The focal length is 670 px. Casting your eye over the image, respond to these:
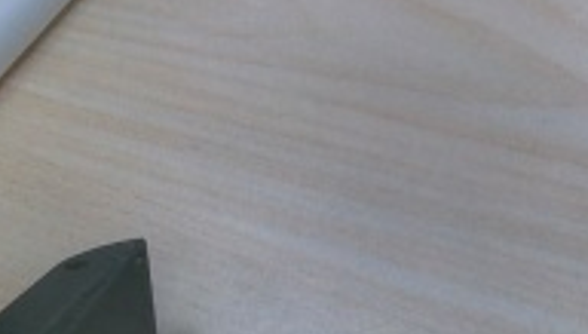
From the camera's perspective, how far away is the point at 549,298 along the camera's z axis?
0.343 ft

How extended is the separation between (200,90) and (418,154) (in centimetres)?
4.5

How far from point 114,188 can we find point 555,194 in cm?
8.0

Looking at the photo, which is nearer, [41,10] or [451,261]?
[451,261]

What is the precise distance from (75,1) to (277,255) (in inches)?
3.06

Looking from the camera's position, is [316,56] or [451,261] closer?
[451,261]

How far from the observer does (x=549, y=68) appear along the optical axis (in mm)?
132

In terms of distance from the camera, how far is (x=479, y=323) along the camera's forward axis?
104 mm

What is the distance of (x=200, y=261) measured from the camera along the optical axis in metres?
0.115

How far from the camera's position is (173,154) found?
0.128 meters

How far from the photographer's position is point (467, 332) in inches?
4.05

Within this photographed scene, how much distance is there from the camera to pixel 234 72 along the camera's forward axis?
138 mm

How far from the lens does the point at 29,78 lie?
14.2 cm

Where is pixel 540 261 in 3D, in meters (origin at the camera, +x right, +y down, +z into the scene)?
(0.042, 0.016, 0.108)

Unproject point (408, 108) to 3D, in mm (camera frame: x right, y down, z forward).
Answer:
(22, -11, 129)

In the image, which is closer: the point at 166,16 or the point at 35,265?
the point at 35,265

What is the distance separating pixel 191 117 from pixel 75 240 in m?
0.032

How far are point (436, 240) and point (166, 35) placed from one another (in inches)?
2.83

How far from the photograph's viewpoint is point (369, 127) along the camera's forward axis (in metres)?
0.128

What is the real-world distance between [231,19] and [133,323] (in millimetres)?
81

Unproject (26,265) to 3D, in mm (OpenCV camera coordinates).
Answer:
(-45, 17, 118)
